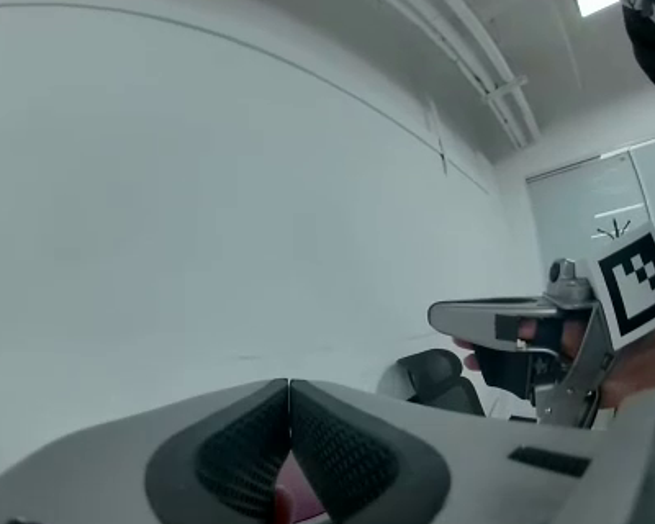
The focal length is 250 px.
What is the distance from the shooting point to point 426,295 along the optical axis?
1.139 meters

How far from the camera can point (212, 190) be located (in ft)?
1.947

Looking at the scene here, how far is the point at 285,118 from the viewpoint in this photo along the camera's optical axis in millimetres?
783

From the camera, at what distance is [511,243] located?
2242 millimetres

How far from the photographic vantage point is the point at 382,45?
147.2cm

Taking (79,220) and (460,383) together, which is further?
(460,383)

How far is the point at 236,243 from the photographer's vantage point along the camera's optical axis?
0.620m

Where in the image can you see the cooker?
(293, 505)

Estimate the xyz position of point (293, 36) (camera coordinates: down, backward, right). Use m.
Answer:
(-1.097, -0.945, -0.123)

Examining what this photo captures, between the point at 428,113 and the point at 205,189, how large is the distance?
1.729m

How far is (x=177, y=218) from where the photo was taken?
1.735ft

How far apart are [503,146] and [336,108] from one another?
2371mm

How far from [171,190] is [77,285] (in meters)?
0.315

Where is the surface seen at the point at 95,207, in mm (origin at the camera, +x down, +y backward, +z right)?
(-127, -407, -518)

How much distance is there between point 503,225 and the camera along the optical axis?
7.323 ft

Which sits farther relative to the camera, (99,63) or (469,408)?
(469,408)

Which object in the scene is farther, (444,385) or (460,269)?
(460,269)

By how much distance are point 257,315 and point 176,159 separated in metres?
0.470
